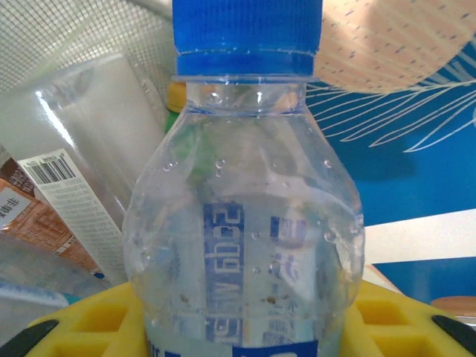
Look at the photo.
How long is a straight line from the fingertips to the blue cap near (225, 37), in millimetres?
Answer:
72 mm, roughly.
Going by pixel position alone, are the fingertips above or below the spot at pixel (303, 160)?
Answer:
The fingertips appear below the spot at pixel (303, 160) in the image.
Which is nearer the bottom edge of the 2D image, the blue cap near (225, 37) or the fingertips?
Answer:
The fingertips are closer to the bottom edge than the blue cap near (225, 37).
